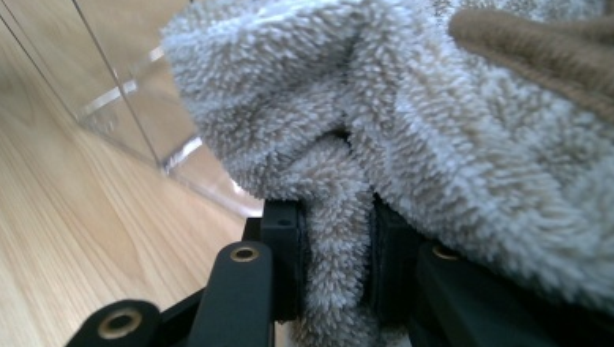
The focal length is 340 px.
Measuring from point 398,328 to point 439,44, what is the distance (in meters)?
0.064

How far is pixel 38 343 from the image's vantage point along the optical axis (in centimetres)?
12.4

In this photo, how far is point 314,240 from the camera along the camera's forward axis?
0.261 feet

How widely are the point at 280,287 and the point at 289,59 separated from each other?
49 mm

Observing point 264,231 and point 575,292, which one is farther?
point 264,231

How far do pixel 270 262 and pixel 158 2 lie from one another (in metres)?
0.316

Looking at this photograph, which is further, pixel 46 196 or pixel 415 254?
pixel 46 196

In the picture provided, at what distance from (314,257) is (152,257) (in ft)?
0.315

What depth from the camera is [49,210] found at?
162 mm

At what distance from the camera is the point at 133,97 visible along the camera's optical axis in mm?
215

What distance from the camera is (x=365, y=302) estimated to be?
0.261ft

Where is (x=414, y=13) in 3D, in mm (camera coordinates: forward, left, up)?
(71, -22, 33)

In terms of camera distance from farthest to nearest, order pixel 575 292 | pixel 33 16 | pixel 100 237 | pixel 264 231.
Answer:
pixel 33 16 > pixel 100 237 > pixel 264 231 > pixel 575 292

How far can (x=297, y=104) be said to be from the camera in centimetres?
7.4

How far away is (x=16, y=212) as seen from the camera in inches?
6.38

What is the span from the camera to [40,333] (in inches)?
4.97

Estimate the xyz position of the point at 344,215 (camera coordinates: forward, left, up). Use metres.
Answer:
(0.078, -0.009, -0.010)

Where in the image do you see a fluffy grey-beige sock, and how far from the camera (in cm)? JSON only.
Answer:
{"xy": [404, 134], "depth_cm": 6.9}
